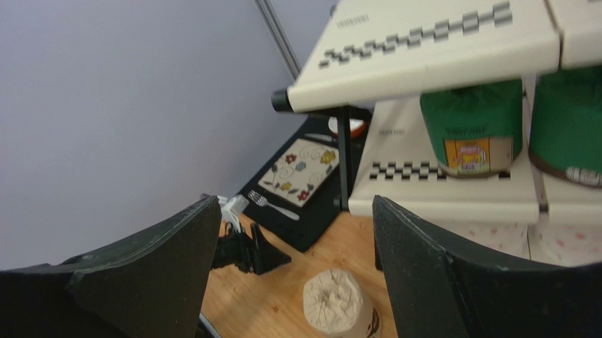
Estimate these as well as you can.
(1) If a ripple spread out evenly in all directions from the camera, which object would it pass first, the white paper-towel roll at pixel (x=341, y=313) or the checkered strip at pixel (x=498, y=17)?
Solution: the checkered strip
(2) If the checkered strip at pixel (x=498, y=17) slid into the white paper-towel roll at pixel (x=341, y=313), which way would the white paper-towel roll at pixel (x=341, y=313) get knocked from the camera's view, right or left?
Solution: left
(3) If someone looked at this image through the back of the sheet, on which side of the checkered strip at pixel (x=498, y=17) would they see the white paper-towel roll at pixel (x=341, y=313), right or left?
Solution: right
(4) Would the camera flash's light be stronger by the time it reached the checkered strip at pixel (x=498, y=17) than at the white paper-towel roll at pixel (x=341, y=313)?
Solution: yes
